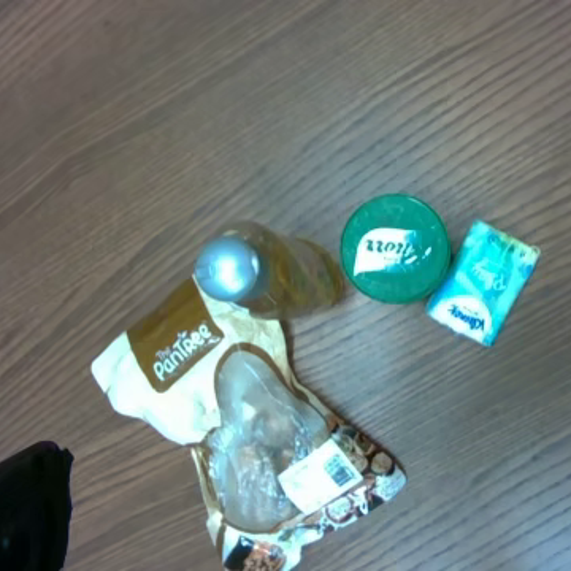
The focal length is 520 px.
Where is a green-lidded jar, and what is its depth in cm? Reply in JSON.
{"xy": [397, 251], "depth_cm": 29.9}
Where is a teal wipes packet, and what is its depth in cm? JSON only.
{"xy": [470, 303], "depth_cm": 35.2}
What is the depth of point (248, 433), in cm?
38.0
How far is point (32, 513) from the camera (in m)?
0.083
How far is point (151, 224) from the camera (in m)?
0.425
